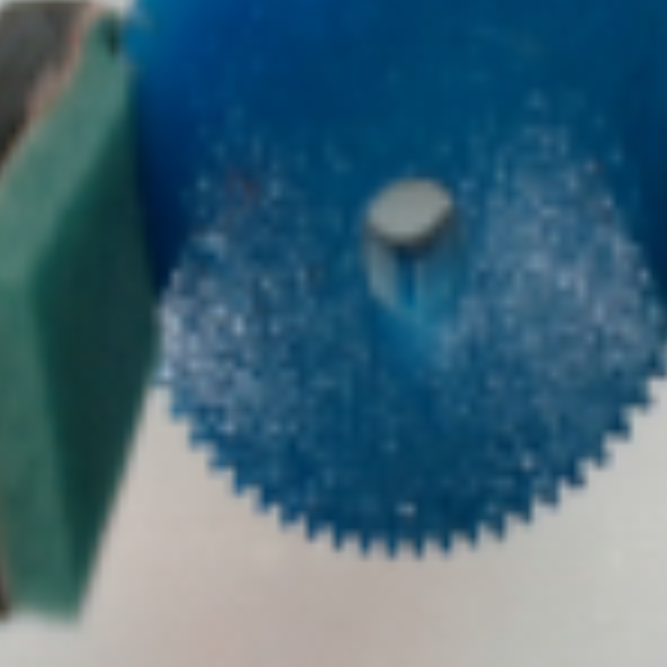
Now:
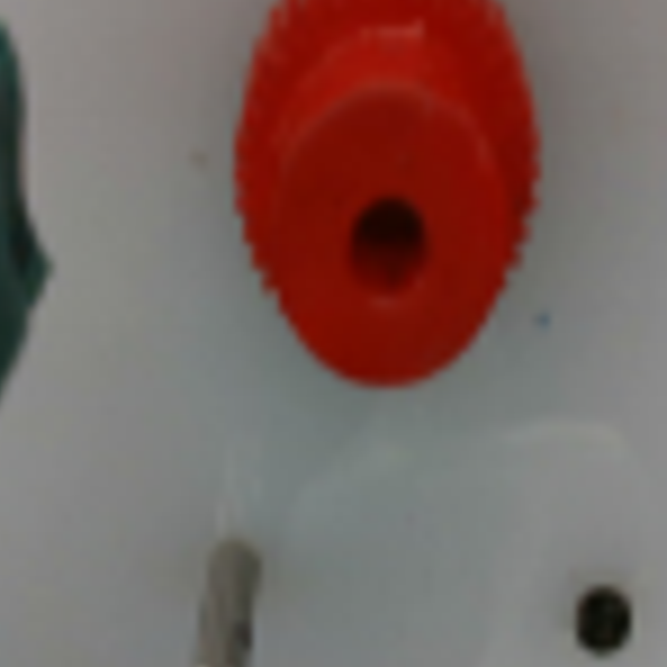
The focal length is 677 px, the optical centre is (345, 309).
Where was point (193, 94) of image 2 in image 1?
out of view
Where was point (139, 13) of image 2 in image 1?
out of view
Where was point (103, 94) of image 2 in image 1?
out of view
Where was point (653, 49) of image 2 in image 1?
out of view
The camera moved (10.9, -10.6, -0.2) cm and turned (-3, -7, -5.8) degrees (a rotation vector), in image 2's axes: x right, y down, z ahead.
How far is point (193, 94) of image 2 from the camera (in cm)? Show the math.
Match in image 1: out of view, so can't triangulate
Depth ≈ 19.3 cm
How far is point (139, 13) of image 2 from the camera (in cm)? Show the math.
Match in image 1: out of view, so can't triangulate
Depth ≈ 18.6 cm
